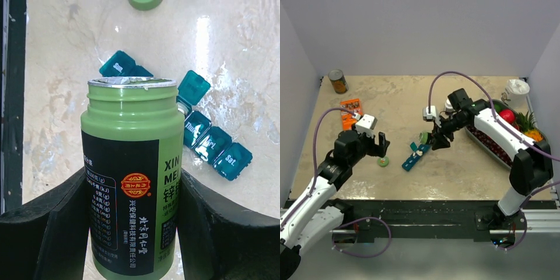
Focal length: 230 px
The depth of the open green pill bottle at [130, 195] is 0.097 m.
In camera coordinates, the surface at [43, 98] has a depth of 0.315 m.
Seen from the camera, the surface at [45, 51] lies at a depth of 0.316 m.
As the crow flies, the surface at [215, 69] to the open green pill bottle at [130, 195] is 0.238 m.
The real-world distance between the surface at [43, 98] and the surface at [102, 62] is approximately 0.096 m.
